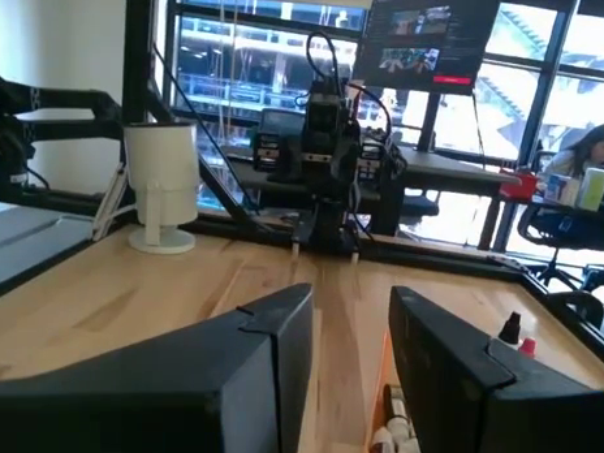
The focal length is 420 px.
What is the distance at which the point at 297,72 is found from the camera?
338.2cm

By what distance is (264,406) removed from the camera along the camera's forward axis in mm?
54

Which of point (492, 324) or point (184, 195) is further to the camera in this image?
point (184, 195)

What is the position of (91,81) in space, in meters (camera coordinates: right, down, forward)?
(-1.531, -1.059, 3.119)

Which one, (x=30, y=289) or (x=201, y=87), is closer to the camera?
(x=30, y=289)

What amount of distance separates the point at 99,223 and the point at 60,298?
0.742ft

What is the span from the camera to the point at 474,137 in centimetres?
339.0

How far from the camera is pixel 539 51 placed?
3273 mm

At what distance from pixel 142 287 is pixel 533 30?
3748mm

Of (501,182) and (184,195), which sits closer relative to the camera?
(184,195)

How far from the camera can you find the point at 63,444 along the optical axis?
1.46 inches

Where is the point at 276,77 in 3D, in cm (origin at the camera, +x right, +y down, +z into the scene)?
(-20.0, -119.7, 340.4)

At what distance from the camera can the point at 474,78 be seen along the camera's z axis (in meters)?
1.132

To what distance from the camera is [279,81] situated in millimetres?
3410

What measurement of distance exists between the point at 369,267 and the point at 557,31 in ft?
11.529

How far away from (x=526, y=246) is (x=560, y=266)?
28.8 cm

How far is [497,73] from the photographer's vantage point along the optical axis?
3332 mm

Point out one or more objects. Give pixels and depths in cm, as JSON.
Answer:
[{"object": "seated person", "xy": [589, 151], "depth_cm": 239.2}]
